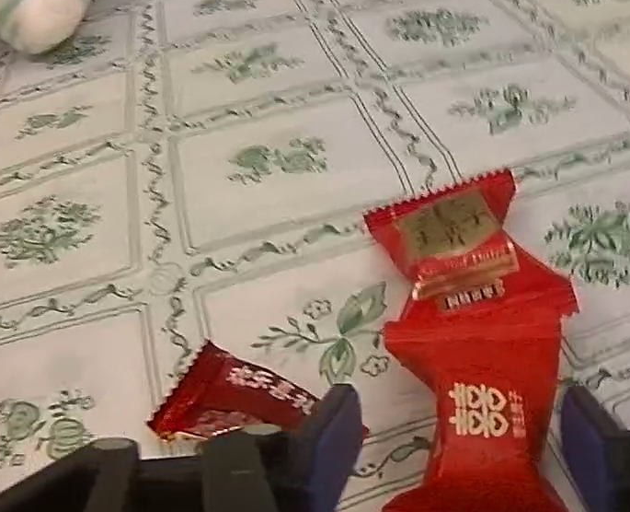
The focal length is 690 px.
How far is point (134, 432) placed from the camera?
188 mm

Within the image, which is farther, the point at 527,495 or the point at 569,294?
the point at 569,294

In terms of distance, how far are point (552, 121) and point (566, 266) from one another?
0.079 m

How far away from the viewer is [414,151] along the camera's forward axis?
0.846ft

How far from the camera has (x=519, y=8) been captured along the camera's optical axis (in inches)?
13.26

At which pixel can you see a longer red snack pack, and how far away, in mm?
(467, 240), 190 mm

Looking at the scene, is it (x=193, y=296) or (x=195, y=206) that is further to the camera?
(x=195, y=206)

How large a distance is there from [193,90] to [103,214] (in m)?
0.086

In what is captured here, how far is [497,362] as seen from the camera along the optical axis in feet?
0.531

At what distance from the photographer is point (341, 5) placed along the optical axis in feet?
1.193

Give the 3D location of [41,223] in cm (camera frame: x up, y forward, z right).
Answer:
(1.2, 25.9, -11.0)

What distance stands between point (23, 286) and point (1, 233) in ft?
0.125

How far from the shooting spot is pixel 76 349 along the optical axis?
0.212m

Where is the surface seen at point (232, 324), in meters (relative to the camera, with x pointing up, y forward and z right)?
(-0.021, 0.211, -0.026)

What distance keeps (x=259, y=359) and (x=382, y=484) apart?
0.054 metres

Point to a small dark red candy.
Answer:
(233, 401)

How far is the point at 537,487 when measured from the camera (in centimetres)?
14.1

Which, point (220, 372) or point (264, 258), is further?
point (264, 258)

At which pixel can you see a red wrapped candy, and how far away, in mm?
(481, 434), 148 mm

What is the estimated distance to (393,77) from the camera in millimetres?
299
